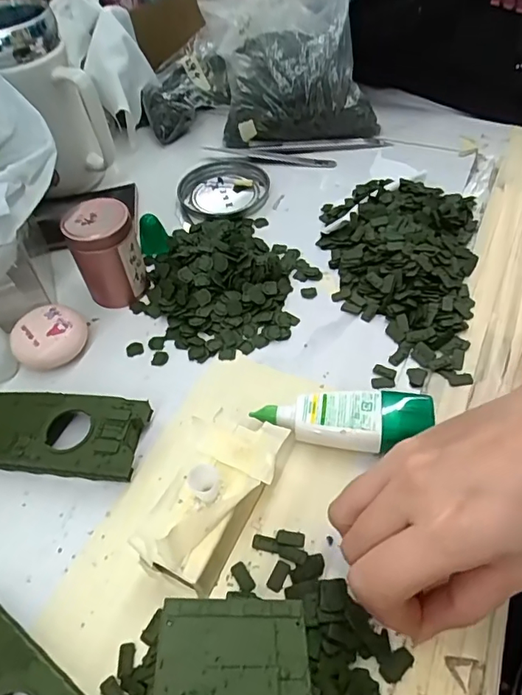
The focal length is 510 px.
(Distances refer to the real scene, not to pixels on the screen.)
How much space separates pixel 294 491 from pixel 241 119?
1.177 ft

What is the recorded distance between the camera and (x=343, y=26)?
0.462 meters

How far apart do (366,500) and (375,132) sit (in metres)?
0.390

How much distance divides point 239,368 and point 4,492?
154 millimetres

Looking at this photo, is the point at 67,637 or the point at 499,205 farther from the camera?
the point at 499,205

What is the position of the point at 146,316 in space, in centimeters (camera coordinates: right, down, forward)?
(-8.3, -2.3, 36.9)

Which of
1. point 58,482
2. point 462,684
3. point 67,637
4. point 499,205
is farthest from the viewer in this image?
point 499,205

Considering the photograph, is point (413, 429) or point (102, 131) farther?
point (102, 131)

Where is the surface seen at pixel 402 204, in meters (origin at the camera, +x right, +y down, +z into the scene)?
(0.111, -0.113, 0.402)

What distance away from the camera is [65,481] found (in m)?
0.292

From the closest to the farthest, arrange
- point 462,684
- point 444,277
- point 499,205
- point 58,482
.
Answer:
point 462,684
point 58,482
point 444,277
point 499,205

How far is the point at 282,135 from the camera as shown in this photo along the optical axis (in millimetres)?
484

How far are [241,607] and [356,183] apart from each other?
0.384 meters

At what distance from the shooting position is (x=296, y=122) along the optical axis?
0.479m

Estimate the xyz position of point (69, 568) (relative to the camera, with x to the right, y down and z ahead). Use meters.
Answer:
(-0.098, 0.113, 0.262)

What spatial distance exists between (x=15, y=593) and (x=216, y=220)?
297 millimetres

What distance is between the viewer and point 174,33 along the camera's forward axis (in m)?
0.588

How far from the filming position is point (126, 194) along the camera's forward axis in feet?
1.485

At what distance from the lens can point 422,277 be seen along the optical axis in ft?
1.154

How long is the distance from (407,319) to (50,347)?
235mm

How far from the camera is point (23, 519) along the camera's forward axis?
0.280 metres

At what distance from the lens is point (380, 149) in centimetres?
48.3
